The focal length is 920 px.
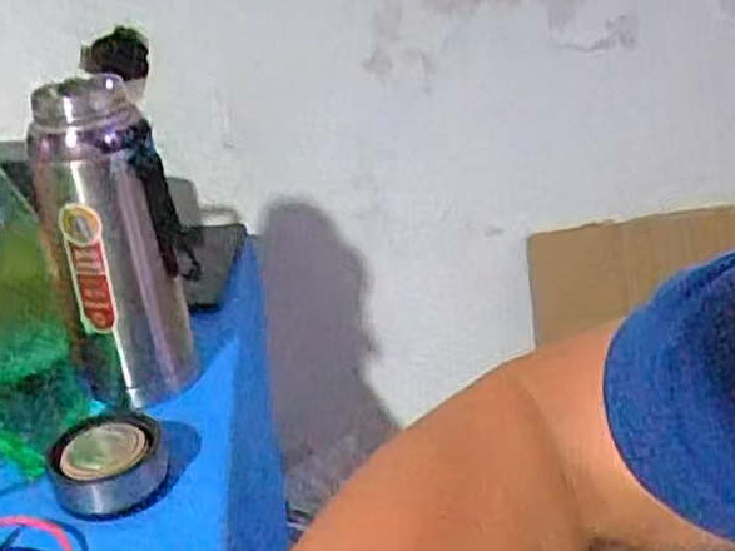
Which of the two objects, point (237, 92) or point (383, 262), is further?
point (383, 262)

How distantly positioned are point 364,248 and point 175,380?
43.6cm

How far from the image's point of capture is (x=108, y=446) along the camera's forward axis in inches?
22.60

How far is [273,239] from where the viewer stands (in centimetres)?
98.6

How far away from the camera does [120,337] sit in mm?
618

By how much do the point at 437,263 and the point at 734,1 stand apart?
42.4 centimetres

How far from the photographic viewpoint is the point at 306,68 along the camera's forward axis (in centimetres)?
69.2

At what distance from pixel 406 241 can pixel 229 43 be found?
15.74 inches

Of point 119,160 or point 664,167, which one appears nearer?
point 119,160

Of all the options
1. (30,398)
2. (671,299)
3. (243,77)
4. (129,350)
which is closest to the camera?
(671,299)

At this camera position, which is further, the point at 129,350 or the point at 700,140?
the point at 700,140

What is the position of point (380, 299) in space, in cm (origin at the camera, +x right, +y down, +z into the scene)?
(1.5, 2.9, 109.4)

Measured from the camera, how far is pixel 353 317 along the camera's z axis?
3.634 feet

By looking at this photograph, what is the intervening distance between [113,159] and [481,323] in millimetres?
705

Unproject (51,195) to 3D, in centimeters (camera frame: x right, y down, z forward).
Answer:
(-19.9, -5.0, 57.9)

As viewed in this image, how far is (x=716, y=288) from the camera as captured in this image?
1.013 feet

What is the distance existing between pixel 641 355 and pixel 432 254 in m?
0.77

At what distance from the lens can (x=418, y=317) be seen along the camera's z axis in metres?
1.14

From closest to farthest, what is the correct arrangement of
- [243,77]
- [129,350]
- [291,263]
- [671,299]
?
[671,299]
[129,350]
[243,77]
[291,263]

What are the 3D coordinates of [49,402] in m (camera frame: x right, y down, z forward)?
(-0.198, 0.079, 0.571)

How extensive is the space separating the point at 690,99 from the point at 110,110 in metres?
0.69

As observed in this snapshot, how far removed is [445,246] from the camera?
3.536 feet

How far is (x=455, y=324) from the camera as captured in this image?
117.6 cm
